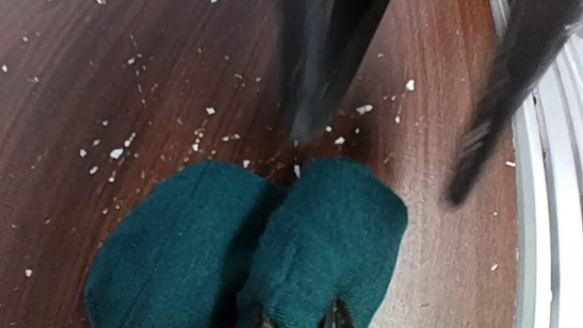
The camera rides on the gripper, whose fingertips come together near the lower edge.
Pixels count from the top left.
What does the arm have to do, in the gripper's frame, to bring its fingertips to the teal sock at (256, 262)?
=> left 0.012 metres, up 0.015 metres and forward 0.007 metres
